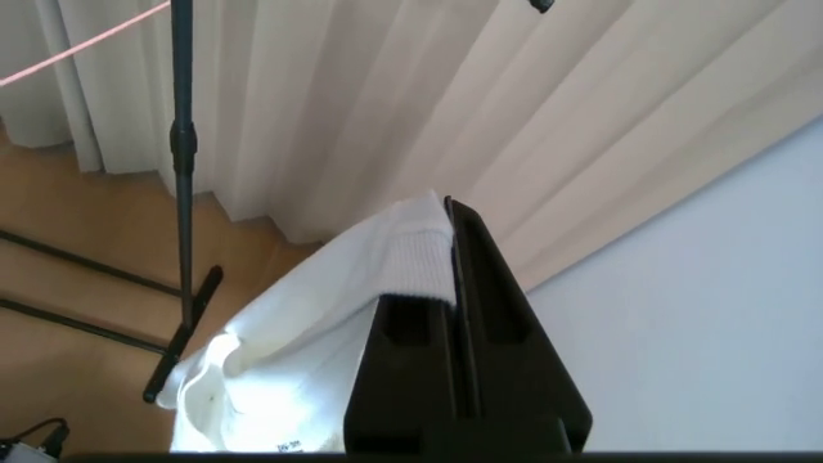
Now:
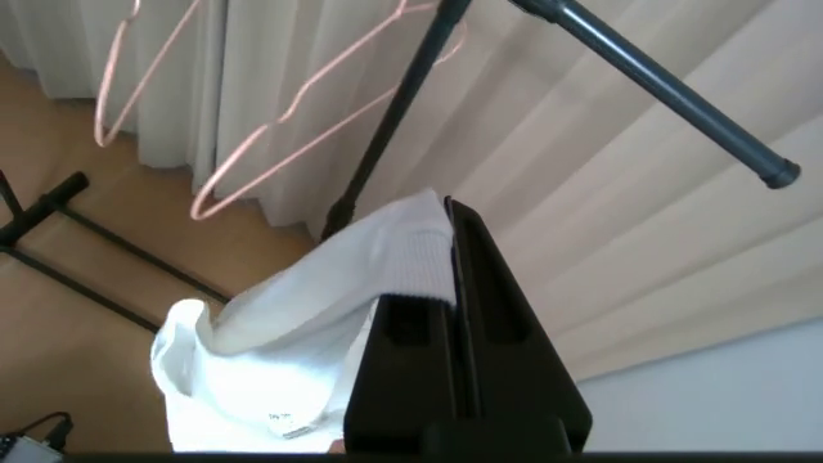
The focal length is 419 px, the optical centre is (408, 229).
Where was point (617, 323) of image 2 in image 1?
[527, 235]
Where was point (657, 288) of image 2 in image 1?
[552, 192]
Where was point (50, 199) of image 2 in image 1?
out of view
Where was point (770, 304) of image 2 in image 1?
[651, 189]
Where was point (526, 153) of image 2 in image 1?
[398, 69]
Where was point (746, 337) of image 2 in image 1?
[639, 227]
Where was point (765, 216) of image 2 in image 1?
[626, 99]
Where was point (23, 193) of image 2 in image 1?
out of view
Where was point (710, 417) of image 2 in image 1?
[614, 305]
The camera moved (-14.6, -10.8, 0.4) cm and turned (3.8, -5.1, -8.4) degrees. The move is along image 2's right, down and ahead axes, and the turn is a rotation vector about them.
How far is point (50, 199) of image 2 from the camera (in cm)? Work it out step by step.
Same point in image 1: out of view, so can't triangulate
Estimated depth ≈ 115.0 cm
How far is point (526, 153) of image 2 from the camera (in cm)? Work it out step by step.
Same point in image 1: (398, 69)
Lens distortion: small
With the camera's turn undone = (398, 69) rotated by (-3.8, 5.1, 8.4) degrees = (456, 102)
Parallax in x = 456 − 526 = -70 px
Pixels from centre = 456 − 408 = 48 px
Depth = (focal length × move right − pixels from centre × move ahead) ÷ parallax = (419 × (-14.6) − 48 × 0.4) ÷ (-70) = (-6117.4 − 19.2) ÷ (-70) = -6136.6 ÷ (-70) = 87.7 cm
